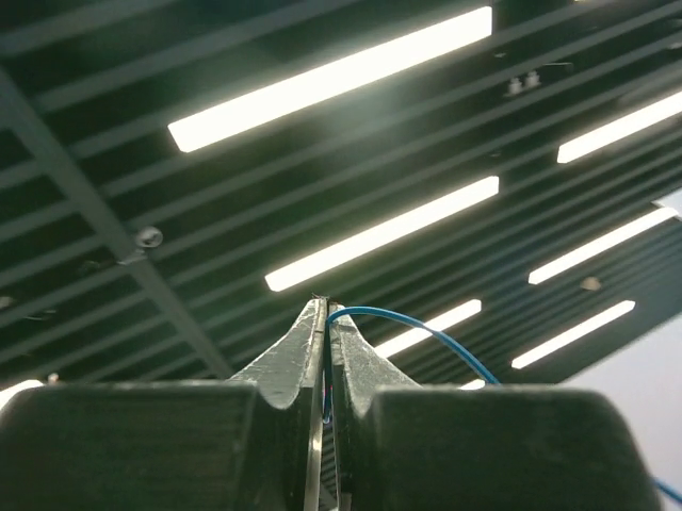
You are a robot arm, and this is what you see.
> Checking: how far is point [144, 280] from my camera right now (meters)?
1.587
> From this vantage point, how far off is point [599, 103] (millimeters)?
2034
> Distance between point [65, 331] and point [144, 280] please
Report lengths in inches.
14.3
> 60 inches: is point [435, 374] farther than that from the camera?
yes
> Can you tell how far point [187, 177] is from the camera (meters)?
1.424
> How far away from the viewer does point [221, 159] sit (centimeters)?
143.7
